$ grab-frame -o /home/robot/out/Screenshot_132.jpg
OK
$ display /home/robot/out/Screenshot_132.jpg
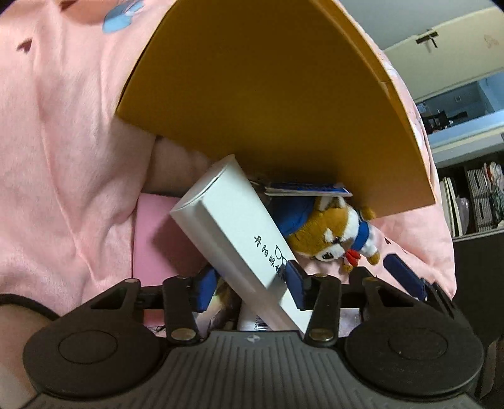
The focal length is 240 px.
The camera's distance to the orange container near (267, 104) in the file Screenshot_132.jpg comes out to 0.114 m.
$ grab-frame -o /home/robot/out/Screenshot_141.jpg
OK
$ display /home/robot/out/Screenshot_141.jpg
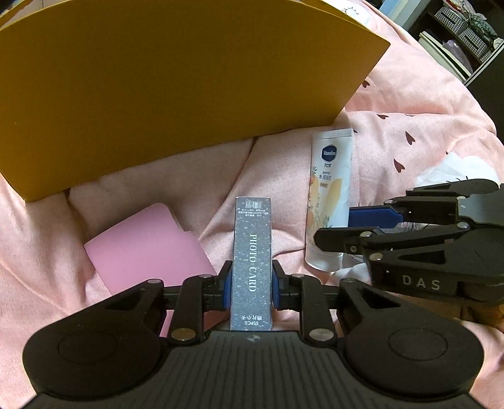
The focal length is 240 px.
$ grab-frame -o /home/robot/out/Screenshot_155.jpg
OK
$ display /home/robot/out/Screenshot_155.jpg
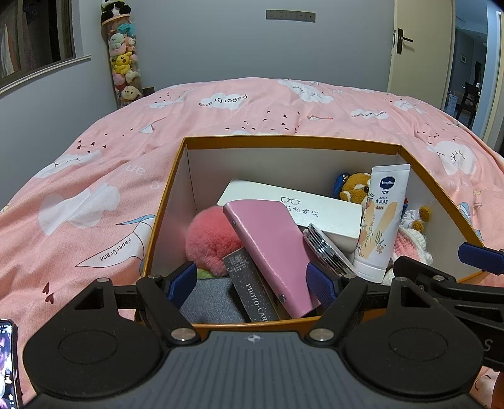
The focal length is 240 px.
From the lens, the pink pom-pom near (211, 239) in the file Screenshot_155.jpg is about 0.228 m away.
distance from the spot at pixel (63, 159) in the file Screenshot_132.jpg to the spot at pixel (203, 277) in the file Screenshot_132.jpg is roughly 0.106 m
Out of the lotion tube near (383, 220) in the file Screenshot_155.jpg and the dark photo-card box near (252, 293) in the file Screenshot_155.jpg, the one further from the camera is the lotion tube.
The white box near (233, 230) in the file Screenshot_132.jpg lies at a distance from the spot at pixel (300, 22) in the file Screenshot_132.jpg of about 0.101 m.
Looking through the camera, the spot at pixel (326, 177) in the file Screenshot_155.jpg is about 0.321 m away.
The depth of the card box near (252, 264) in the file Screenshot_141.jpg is 0.132 m.
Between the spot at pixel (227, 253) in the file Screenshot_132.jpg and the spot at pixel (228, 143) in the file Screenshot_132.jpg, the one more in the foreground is the spot at pixel (227, 253) in the file Screenshot_132.jpg.
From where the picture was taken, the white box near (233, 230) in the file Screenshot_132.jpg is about 0.120 m away.
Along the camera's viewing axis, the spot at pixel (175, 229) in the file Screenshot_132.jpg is 0.167 m out.
